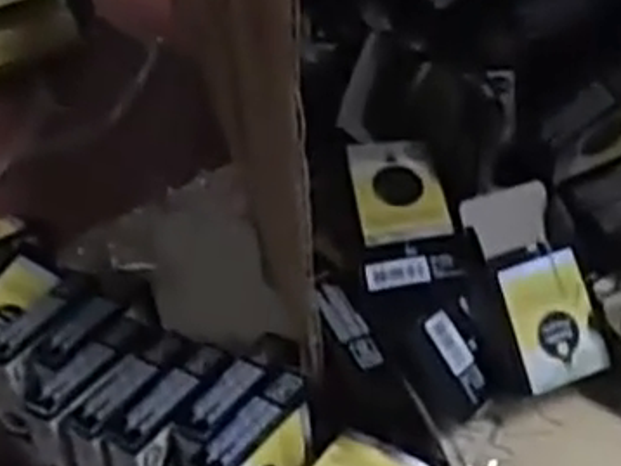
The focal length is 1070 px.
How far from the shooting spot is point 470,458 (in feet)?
1.71

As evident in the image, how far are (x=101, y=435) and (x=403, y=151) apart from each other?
214 millimetres

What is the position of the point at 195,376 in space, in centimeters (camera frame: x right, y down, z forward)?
(-5.4, 6.8, 49.9)

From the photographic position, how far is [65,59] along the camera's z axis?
87.5 centimetres

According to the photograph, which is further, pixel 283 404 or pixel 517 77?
pixel 517 77

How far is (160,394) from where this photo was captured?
48.9 centimetres

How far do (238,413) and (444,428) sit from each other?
0.366ft

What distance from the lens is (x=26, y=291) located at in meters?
0.58

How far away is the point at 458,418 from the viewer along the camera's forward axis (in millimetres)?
530

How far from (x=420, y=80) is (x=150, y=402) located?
0.24m

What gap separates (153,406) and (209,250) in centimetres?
20.6

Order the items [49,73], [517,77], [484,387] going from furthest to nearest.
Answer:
[49,73]
[517,77]
[484,387]

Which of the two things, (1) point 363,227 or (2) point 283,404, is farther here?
(1) point 363,227

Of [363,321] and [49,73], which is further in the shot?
[49,73]

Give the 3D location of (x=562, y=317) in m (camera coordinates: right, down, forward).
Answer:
(0.123, 0.042, 0.530)

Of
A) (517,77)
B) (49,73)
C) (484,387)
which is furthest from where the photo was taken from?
(49,73)

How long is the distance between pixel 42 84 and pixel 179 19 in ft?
0.41

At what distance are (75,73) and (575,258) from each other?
18.85 inches

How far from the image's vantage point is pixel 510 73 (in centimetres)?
58.8

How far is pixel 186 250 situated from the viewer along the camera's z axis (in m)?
0.67

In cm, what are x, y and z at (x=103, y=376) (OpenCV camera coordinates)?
(-9.9, 6.8, 50.3)

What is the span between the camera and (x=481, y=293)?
20.78 inches

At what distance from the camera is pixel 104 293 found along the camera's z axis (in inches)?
21.64
